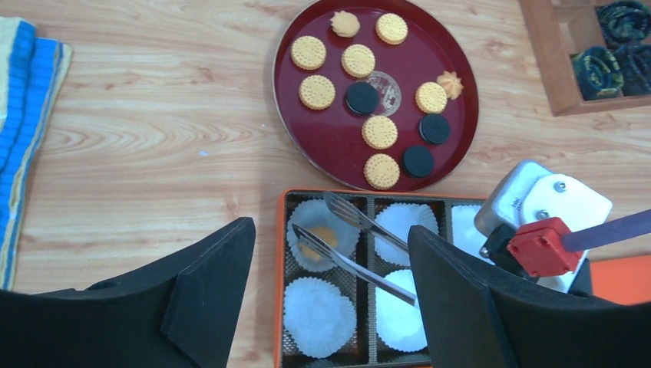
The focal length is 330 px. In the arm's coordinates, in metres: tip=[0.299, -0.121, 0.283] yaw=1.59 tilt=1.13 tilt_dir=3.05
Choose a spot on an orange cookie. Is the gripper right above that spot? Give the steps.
Orange cookie: at (322, 234)
Going straight down, the gripper lands at: (284, 252)
Error right in the image ≈ 0.046 m
Error up in the image ≈ 0.025 m
Image right, in the arm's axes = (cos(yaw), sin(yaw)) = (cos(1.59), sin(1.59)) = (-0.019, 1.000)
Image up, in the arm's axes = (-sin(yaw), cos(yaw)) = (-1.000, -0.019)
Move = error right × image right + error up × image up = 0.046 × (-0.019, 1.000) + 0.025 × (-1.000, -0.019) = (-0.026, 0.046) m
Target = tip + move = (0.299, -0.121) + (-0.026, 0.046) = (0.273, -0.075) m
Length of the move = √((-0.026)² + 0.046²) = 0.053 m
Lined up (within 0.02 m)? 0.053 ≥ 0.02, so no
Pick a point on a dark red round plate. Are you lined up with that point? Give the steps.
Dark red round plate: at (307, 146)
Going straight down, the gripper lands at: (284, 252)
Error right in the image ≈ 0.025 m
Error up in the image ≈ 0.140 m
Image right, in the arm's axes = (cos(yaw), sin(yaw)) = (cos(1.59), sin(1.59)) = (-0.019, 1.000)
Image up, in the arm's axes = (-sin(yaw), cos(yaw)) = (-1.000, -0.019)
Move = error right × image right + error up × image up = 0.025 × (-0.019, 1.000) + 0.140 × (-1.000, -0.019) = (-0.140, 0.022) m
Target = tip + move = (0.299, -0.121) + (-0.140, 0.022) = (0.159, -0.099) m
Length of the move = √((-0.140)² + 0.022²) = 0.142 m
Lined up (within 0.02 m)? 0.142 ≥ 0.02, so no
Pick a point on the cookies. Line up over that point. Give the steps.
Cookies: at (379, 131)
Going straight down, the gripper lands at: (284, 252)
Error right in the image ≈ 0.121 m
Error up in the image ≈ 0.167 m
Image right, in the arm's axes = (cos(yaw), sin(yaw)) = (cos(1.59), sin(1.59)) = (-0.019, 1.000)
Image up, in the arm's axes = (-sin(yaw), cos(yaw)) = (-1.000, -0.019)
Move = error right × image right + error up × image up = 0.121 × (-0.019, 1.000) + 0.167 × (-1.000, -0.019) = (-0.169, 0.118) m
Target = tip + move = (0.299, -0.121) + (-0.169, 0.118) = (0.130, -0.003) m
Length of the move = √((-0.169)² + 0.118²) = 0.206 m
Lined up before moving (within 0.02 m)? 0.206 ≥ 0.02, so no
